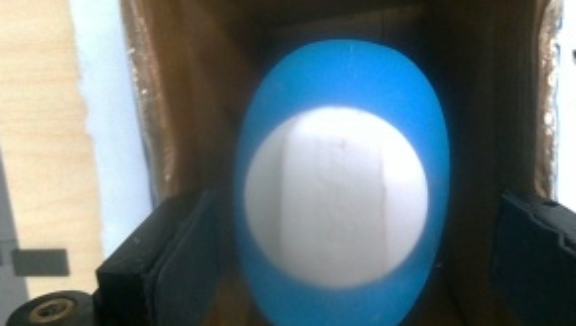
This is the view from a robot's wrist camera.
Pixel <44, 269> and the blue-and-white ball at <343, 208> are 30.6 centimeters apart.
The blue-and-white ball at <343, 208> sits 10.6 centimeters from the camera.
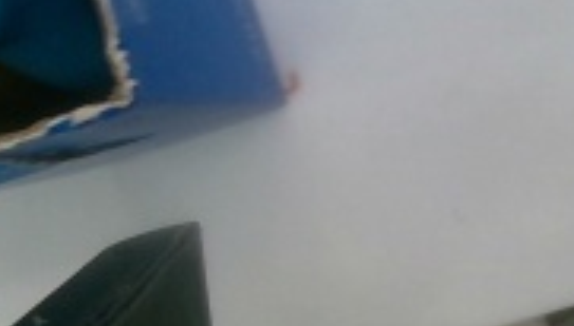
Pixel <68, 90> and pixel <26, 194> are 10.5 centimeters apart.
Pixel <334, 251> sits 34.5 centimeters from the camera.
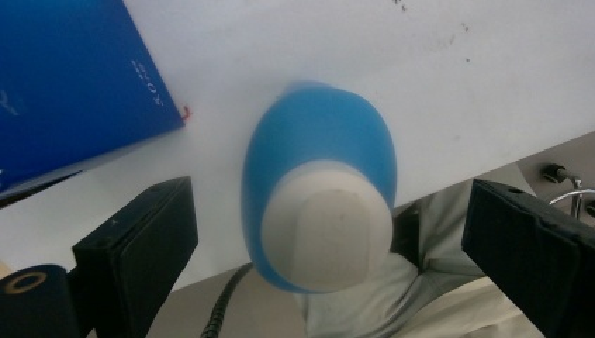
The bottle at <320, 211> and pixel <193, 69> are 21.5 centimeters apart.
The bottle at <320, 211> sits 6.6 centimeters from the camera.
